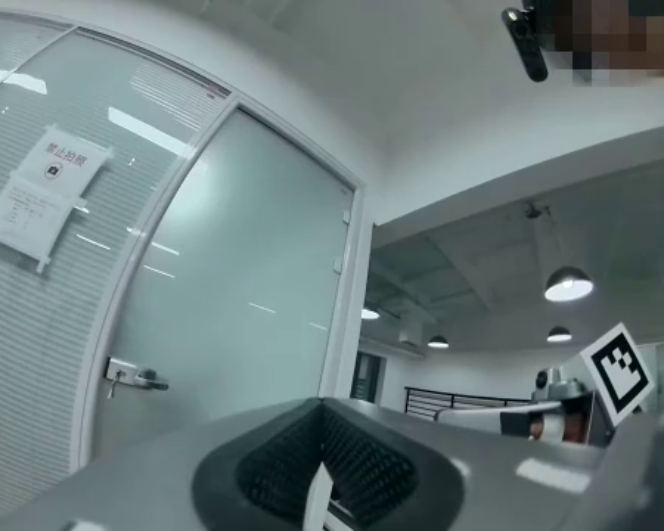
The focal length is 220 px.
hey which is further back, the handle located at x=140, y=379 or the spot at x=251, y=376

spot at x=251, y=376

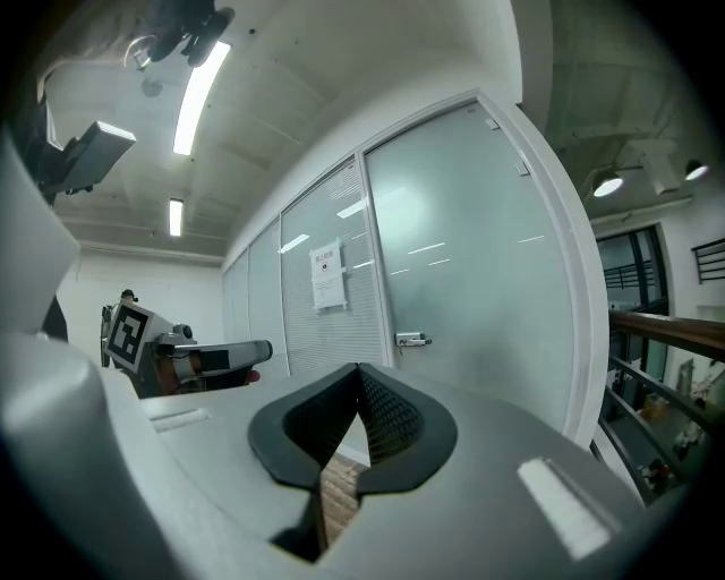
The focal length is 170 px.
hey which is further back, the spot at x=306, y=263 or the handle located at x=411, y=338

spot at x=306, y=263

